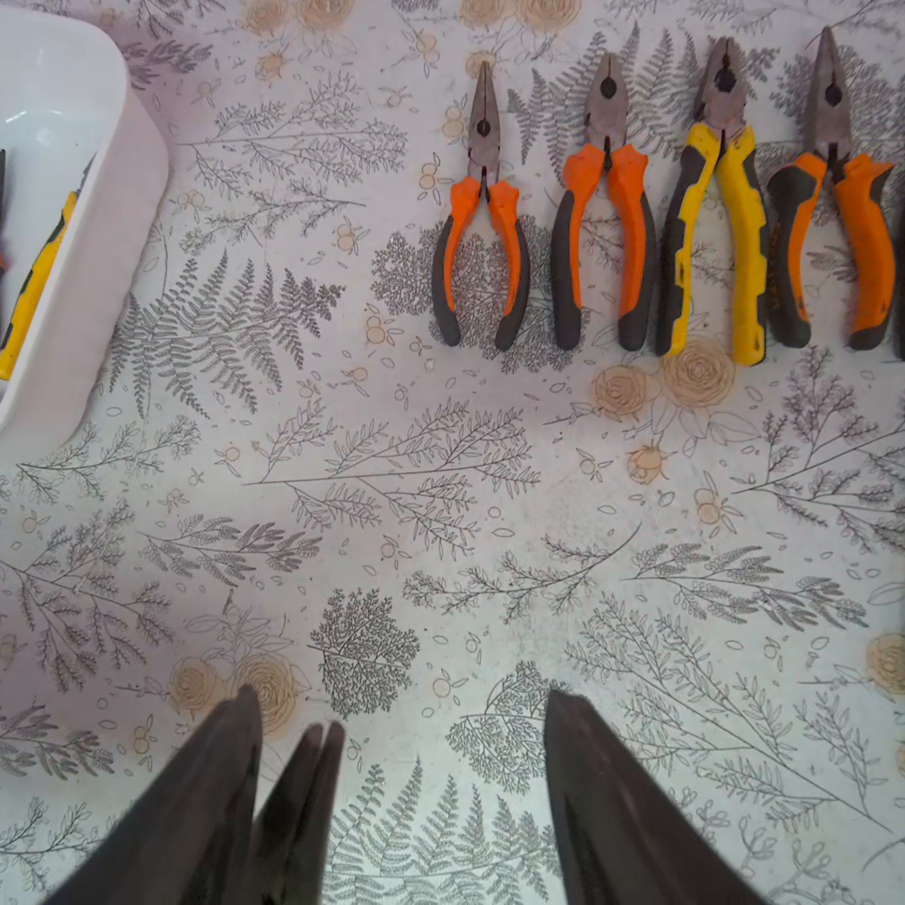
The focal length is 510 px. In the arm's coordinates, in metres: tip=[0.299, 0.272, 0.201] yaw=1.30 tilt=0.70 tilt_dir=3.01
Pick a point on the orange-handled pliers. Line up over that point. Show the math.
Orange-handled pliers: pixel (484, 136)
Spot straight below the gripper: (436, 627)
Gap right in the picture ≈ 0.032 m
Gap up in the picture ≈ 0.259 m
Picture right, in the arm's axes = (cos(yaw), sin(yaw)) = (cos(1.30), sin(1.30)) = (0.267, 0.964)
Picture up, in the arm's axes = (-sin(yaw), cos(yaw)) = (-0.964, 0.267)
Move = gap right · picture right + gap up · picture up = 0.032 · (0.267, 0.964) + 0.259 · (-0.964, 0.267) = (-0.241, 0.100) m
New position = tip + move = (0.299, 0.272) + (-0.241, 0.100) = (0.058, 0.372) m
Distance to move = √((-0.241)² + 0.100²) = 0.261 m
Lined up to begin with (within 0.02 m)? 0.261 ≥ 0.02, so no
